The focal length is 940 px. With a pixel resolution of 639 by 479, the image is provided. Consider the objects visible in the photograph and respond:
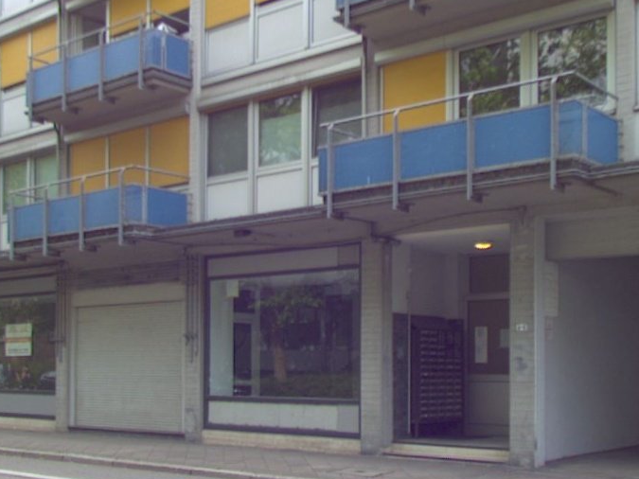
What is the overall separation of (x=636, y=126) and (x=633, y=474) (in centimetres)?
433

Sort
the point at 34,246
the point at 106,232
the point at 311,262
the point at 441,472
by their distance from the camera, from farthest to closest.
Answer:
the point at 34,246
the point at 106,232
the point at 311,262
the point at 441,472

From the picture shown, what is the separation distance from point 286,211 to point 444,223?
3.21 m

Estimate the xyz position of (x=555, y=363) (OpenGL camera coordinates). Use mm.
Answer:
(3390, -1737, -13646)

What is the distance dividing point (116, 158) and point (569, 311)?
31.4ft

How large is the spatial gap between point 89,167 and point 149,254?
2.72m

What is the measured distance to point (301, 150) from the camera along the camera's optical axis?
1601cm

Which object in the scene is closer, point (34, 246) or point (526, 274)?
point (526, 274)

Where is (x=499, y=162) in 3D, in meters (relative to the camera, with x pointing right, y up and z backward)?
(2.22, 0.91, -12.00)

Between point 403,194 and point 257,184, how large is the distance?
14.3ft

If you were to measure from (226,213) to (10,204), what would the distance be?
4720 millimetres

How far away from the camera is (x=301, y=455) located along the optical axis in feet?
48.7

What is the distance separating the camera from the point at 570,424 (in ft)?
45.5

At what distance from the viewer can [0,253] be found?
19688mm

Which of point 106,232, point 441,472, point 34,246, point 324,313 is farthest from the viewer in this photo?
point 324,313

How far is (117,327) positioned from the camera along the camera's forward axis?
61.5 feet

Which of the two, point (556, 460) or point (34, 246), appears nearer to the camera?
point (556, 460)

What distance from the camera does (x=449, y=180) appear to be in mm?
12522

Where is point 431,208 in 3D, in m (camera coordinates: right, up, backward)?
(1.55, 0.40, -13.44)

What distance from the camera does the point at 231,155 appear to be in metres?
17.2

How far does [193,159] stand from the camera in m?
17.6

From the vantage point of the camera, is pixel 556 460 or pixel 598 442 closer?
pixel 556 460

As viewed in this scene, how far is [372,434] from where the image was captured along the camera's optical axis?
14.4m
